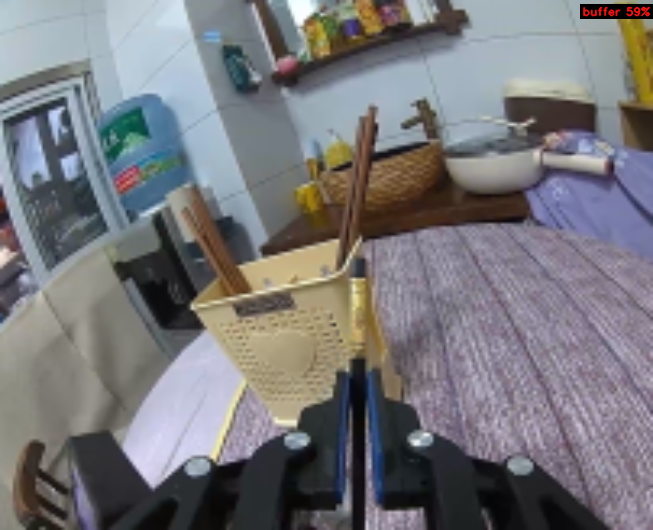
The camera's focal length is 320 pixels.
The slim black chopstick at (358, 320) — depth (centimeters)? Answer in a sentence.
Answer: The range from the camera to the slim black chopstick at (358, 320) is 12.9 cm.
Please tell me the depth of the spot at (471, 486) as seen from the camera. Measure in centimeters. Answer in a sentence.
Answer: The camera sees the spot at (471, 486) at a depth of 5.3 cm.
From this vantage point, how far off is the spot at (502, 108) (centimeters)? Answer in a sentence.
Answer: The estimated depth of the spot at (502, 108) from the camera is 91.3 cm.
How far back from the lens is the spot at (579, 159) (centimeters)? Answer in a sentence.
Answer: The z-distance from the camera to the spot at (579, 159) is 49.9 cm.
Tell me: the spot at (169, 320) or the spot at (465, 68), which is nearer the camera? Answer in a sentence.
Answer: Weighing the spot at (169, 320) against the spot at (465, 68) for camera distance, the nearer is the spot at (465, 68).
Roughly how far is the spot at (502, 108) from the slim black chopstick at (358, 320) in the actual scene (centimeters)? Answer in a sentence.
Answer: From the spot at (502, 108) to the slim black chopstick at (358, 320) it is 114.4 cm.
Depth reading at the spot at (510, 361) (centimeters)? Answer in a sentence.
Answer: Along the camera's viewing axis, the spot at (510, 361) is 26.0 cm out.
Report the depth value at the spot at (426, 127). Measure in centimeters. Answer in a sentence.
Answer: The depth of the spot at (426, 127) is 99.2 cm.
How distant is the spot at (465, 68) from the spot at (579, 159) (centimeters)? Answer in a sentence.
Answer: The distance of the spot at (579, 159) from the spot at (465, 68) is about 61.6 cm.
